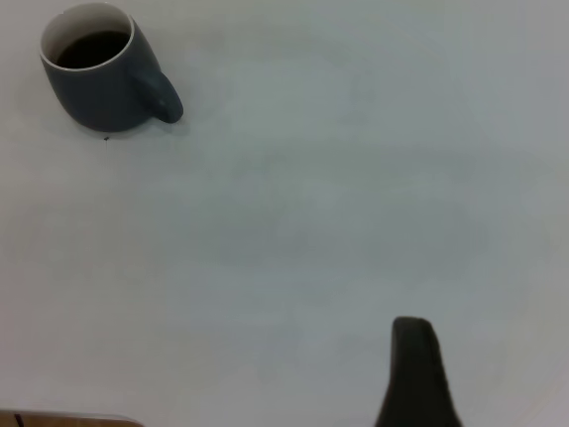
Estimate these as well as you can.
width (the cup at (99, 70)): 3.7 inches.
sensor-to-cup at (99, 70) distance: 19.7 inches.
